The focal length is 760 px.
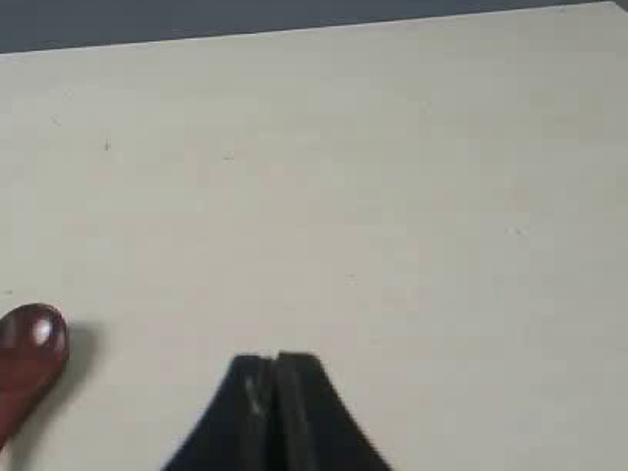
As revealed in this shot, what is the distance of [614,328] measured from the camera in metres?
0.36

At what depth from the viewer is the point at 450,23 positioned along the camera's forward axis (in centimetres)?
65.5

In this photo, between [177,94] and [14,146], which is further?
[177,94]

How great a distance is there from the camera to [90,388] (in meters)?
0.34

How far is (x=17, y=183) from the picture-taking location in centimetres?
47.8

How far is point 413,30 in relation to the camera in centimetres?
64.9

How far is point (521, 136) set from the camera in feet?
1.65

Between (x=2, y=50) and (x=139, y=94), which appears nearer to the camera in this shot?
(x=139, y=94)

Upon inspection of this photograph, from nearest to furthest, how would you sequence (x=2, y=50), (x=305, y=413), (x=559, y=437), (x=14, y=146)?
(x=305, y=413) → (x=559, y=437) → (x=14, y=146) → (x=2, y=50)

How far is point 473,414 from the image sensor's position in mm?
326

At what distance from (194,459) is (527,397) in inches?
10.71

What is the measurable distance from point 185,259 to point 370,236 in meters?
0.10

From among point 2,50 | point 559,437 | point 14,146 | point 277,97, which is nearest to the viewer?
point 559,437

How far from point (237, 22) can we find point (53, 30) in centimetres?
20.4

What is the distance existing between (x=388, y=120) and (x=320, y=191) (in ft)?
0.32

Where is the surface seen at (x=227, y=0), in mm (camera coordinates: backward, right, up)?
(-843, -98, 265)

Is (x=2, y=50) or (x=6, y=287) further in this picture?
(x=2, y=50)

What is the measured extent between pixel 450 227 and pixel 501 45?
0.826 ft

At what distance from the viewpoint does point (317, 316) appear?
0.38m

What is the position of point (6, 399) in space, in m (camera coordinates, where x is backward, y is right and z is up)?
(-0.322, -0.131, -0.070)

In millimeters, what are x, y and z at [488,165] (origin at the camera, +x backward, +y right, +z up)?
(-478, 109, 44)

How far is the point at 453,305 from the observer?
0.38 meters

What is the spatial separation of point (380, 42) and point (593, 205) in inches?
10.23
